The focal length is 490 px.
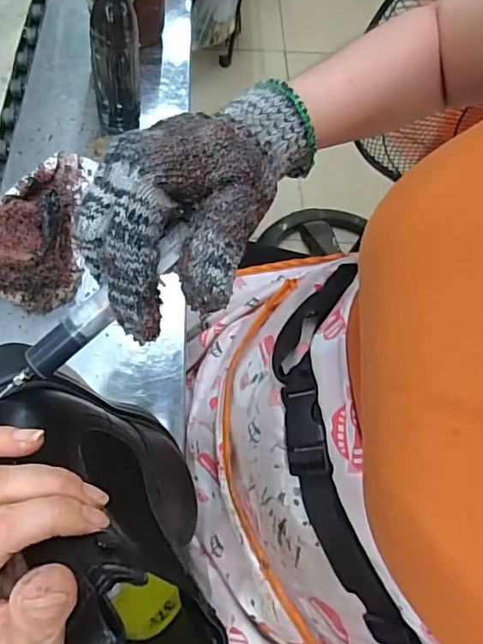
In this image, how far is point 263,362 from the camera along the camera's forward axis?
0.408 meters

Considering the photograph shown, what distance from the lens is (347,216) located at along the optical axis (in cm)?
144.2

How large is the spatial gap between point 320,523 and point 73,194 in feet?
1.340

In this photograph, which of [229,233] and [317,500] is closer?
[229,233]

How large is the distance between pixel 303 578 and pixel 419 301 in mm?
229

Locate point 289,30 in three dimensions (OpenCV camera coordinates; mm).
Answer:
(167, -1018, 1614)

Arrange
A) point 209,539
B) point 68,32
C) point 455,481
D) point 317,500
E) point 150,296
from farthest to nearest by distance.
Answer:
point 68,32, point 209,539, point 317,500, point 150,296, point 455,481

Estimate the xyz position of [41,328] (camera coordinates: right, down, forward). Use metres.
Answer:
(-0.210, 0.006, 0.494)

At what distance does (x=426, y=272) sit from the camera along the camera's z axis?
0.228 meters

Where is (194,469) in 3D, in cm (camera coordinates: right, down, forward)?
(-4.9, 13.4, 49.5)

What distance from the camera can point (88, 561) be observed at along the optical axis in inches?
7.78

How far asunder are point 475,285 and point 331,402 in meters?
0.144

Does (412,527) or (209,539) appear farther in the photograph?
(209,539)

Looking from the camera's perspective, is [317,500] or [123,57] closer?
[317,500]

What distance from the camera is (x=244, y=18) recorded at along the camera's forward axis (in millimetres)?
1597

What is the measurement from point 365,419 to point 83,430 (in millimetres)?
146

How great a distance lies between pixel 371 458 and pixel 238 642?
28.5 cm

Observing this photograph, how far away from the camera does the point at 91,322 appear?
252 millimetres

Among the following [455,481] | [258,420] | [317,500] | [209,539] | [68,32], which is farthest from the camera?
[68,32]

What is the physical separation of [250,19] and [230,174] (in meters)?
1.698

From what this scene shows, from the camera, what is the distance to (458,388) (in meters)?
0.213

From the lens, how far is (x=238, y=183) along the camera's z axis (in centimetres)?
23.9

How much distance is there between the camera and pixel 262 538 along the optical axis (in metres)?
0.396
